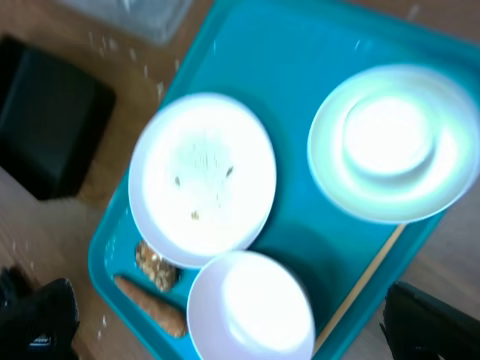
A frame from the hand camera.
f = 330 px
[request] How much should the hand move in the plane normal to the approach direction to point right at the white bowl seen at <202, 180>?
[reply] 0.031 meters left / 0.079 meters down
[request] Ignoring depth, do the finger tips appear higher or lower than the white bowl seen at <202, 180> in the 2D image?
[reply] lower
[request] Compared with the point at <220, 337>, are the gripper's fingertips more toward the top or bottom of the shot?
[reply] top
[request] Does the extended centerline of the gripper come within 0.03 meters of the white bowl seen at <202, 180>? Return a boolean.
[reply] false
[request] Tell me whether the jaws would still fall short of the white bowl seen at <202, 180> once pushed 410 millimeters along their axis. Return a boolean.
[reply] false
